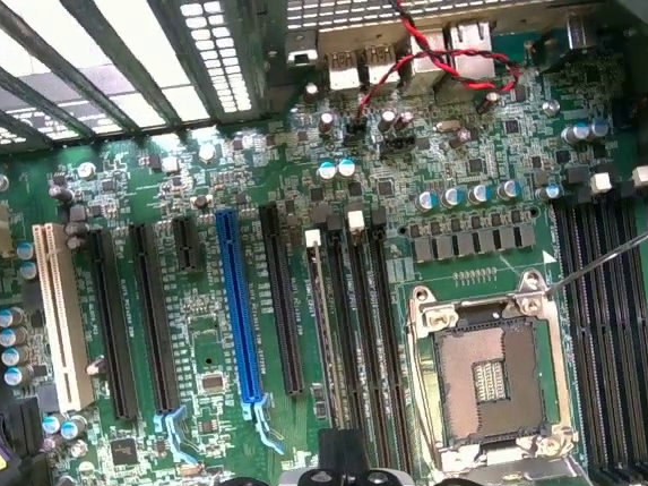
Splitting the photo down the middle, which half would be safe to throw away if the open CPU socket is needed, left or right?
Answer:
Left.
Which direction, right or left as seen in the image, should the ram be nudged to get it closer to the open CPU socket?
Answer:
Right.
